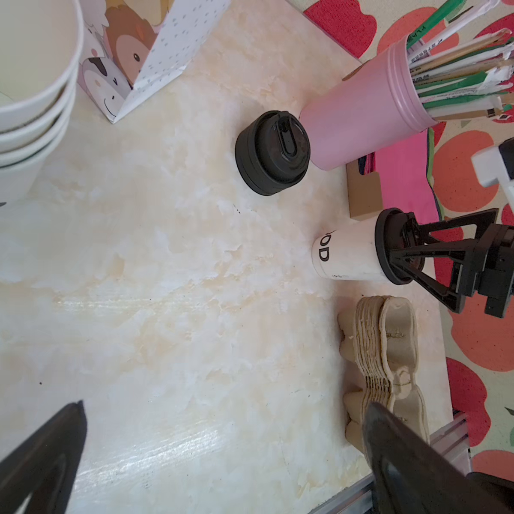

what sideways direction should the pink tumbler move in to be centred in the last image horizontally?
left

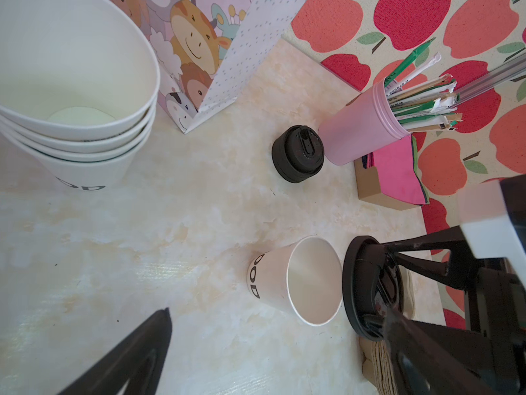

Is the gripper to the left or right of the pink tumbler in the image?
left

